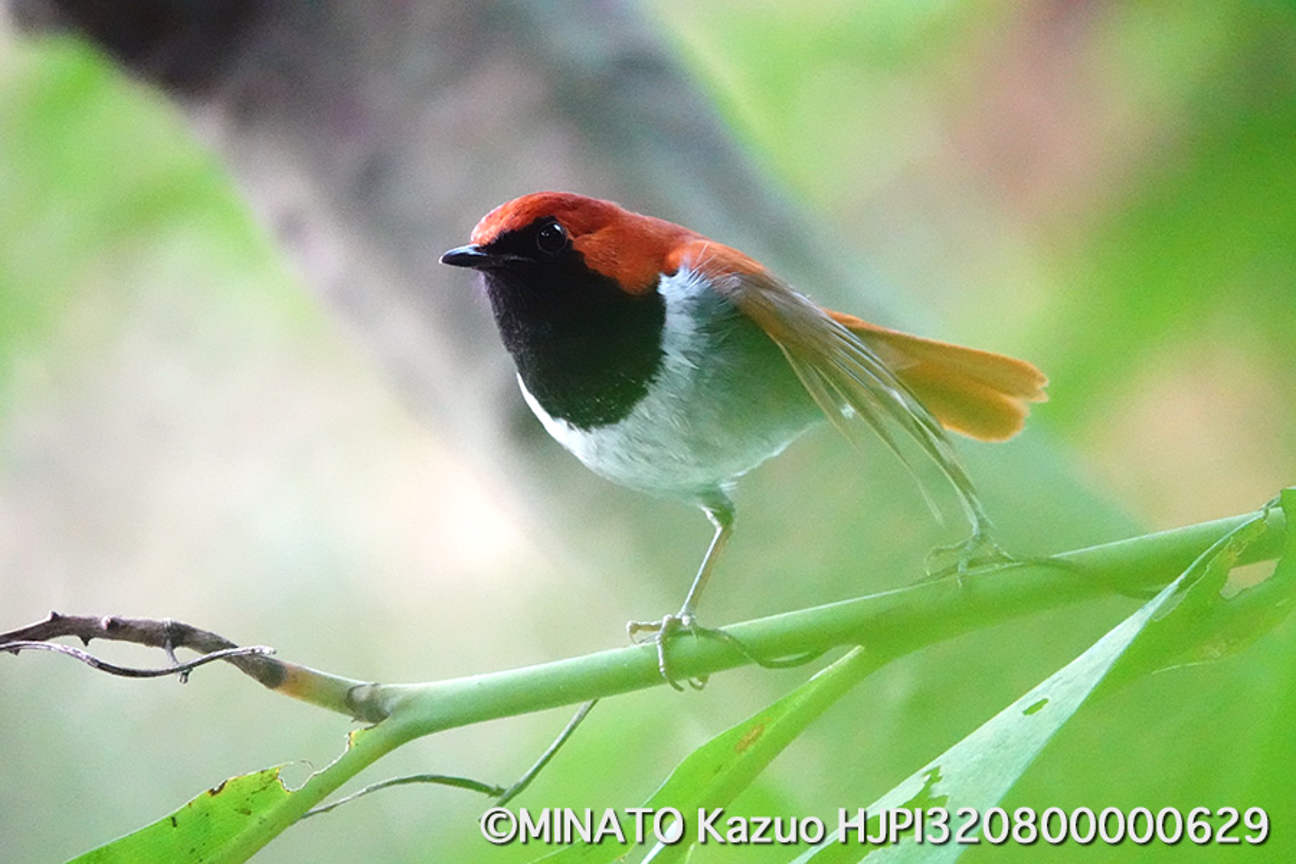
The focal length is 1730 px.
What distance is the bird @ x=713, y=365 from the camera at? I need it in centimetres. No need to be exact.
roughly 38 cm
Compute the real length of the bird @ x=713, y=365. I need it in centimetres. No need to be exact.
roughly 13 cm
